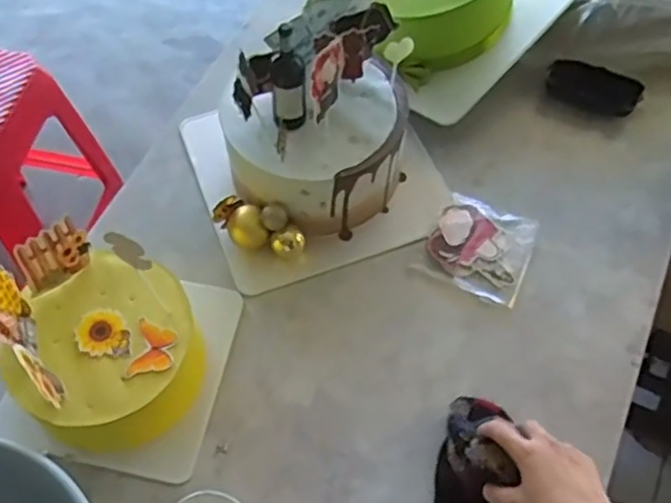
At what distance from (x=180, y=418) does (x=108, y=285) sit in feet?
0.49

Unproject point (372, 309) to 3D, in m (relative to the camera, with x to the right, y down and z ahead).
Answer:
(0.037, 0.062, 0.713)

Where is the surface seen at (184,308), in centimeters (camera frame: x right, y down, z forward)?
(-14.2, 5.4, 62.2)

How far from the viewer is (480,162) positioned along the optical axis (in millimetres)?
817

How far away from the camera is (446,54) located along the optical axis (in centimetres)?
82.1

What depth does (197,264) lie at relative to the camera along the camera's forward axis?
0.73 metres

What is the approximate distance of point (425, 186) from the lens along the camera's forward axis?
2.596 feet

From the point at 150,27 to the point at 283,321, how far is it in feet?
4.74

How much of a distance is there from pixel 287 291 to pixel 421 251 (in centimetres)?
15.3

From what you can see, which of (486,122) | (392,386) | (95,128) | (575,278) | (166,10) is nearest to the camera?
(392,386)

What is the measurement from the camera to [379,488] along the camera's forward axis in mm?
612

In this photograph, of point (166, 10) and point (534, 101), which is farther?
point (166, 10)

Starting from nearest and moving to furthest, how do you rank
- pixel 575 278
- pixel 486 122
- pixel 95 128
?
pixel 575 278
pixel 486 122
pixel 95 128

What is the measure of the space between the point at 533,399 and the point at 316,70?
14.77 inches

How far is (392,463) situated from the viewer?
624 mm

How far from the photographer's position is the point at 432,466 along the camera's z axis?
620mm

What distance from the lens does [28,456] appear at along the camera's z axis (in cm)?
50.5

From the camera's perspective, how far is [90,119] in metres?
1.75

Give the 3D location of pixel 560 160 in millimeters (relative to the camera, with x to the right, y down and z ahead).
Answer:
(260, -104, 814)

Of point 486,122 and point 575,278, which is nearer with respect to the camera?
point 575,278

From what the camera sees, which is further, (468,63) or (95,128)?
(95,128)

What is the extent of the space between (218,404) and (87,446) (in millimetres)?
131

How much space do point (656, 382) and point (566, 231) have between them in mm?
615
